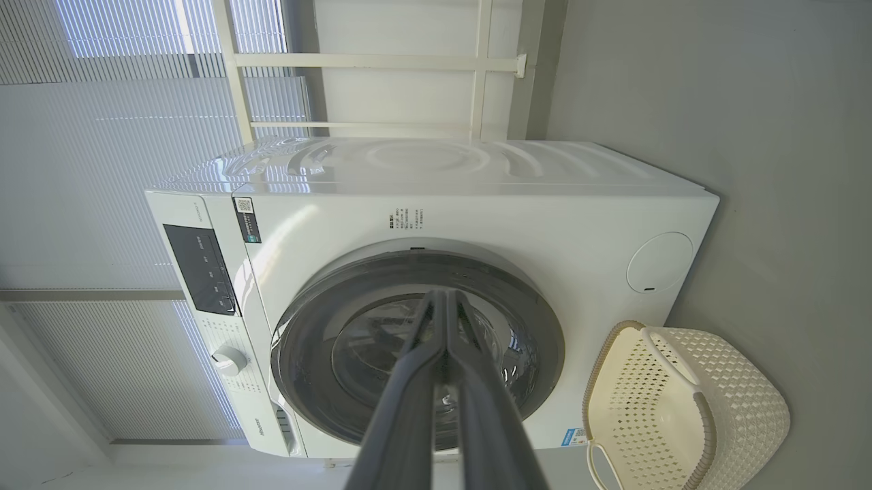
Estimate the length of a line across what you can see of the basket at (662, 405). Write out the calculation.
True size: about 28.9 cm
Endpoints: (584, 405), (786, 405)
Size in pixels = 786 - 584 = 202 px
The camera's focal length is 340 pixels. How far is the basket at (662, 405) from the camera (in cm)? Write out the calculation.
Depth = focal length * true size / size in pixels = 340 * 28.9 / 202 = 48.6 cm
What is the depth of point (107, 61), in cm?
93.6
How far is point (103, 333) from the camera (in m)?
1.237
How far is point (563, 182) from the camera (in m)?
0.475
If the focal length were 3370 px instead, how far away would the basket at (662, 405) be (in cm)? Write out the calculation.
Depth = focal length * true size / size in pixels = 3370 * 28.9 / 202 = 482.1 cm
